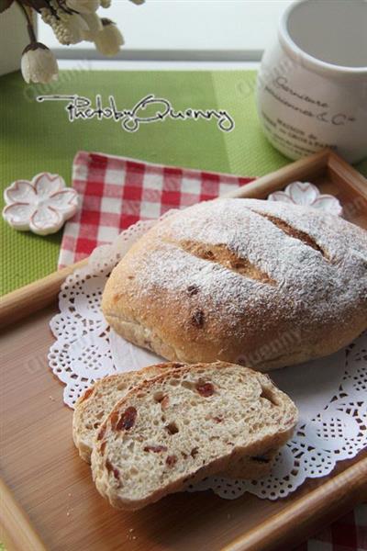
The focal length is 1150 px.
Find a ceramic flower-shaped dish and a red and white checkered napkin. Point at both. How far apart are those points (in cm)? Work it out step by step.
Ceramic flower-shaped dish: at (307, 197), depth ≈ 76.1 cm
Red and white checkered napkin: at (130, 197), depth ≈ 77.9 cm
Offset in the image plane ≈ 11.8 cm
Depth offset = 77.9 - 76.1 = 1.8 cm
Straight-line distance = sqrt(offset in the image plane^2 + depth offset^2) = sqrt(11.8^2 + 1.8^2) = 11.9 cm
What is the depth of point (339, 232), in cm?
68.1
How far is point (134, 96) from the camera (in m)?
0.855
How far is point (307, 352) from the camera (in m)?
0.648
